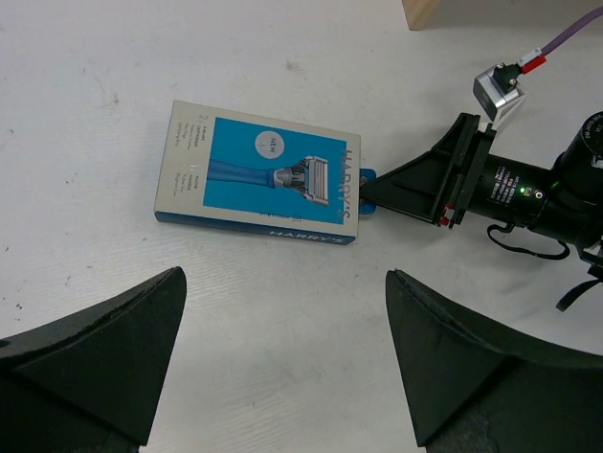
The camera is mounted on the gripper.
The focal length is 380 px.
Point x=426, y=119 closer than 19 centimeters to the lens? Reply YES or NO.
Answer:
NO
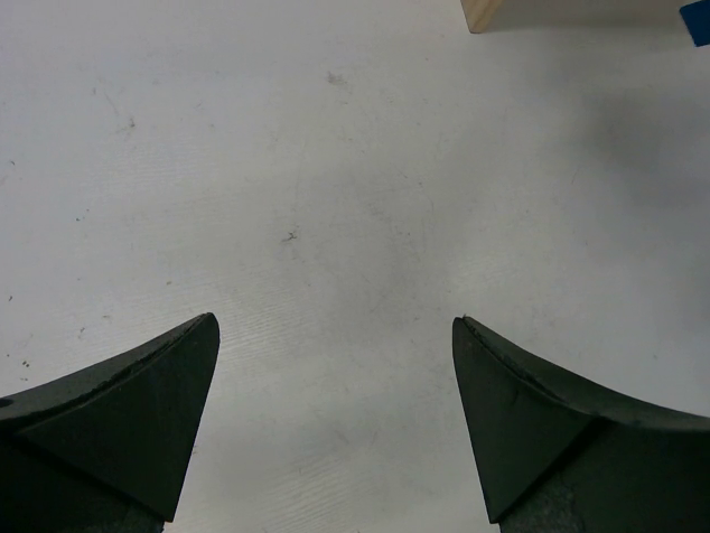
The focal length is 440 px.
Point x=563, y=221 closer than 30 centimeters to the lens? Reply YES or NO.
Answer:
NO
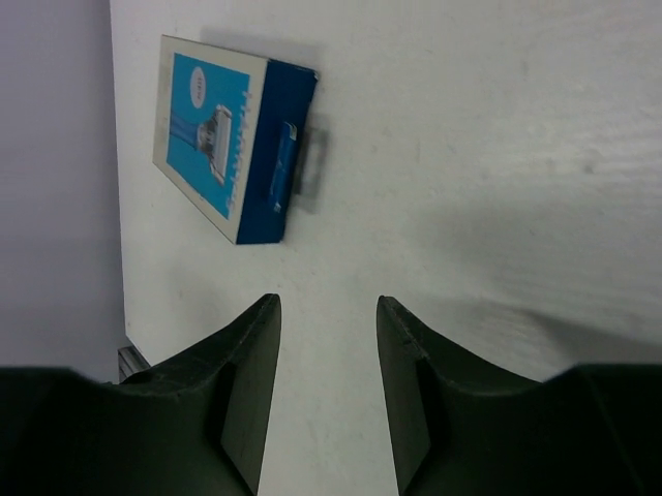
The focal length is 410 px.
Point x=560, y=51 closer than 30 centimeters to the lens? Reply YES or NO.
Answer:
YES
